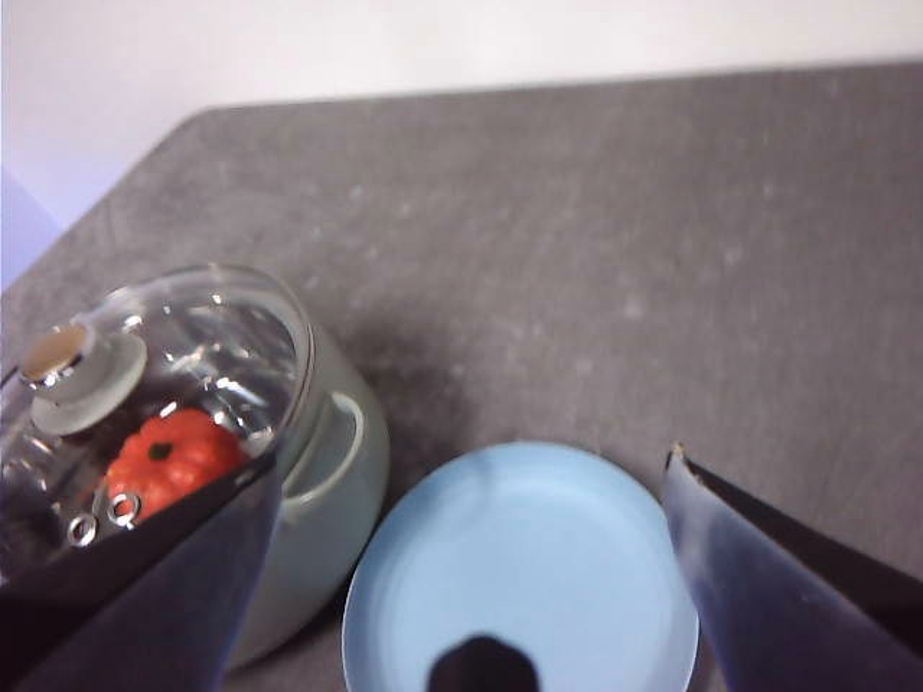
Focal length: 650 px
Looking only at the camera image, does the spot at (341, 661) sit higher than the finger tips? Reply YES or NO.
NO
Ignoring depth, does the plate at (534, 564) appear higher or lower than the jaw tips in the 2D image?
lower
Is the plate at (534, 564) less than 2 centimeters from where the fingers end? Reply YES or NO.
NO
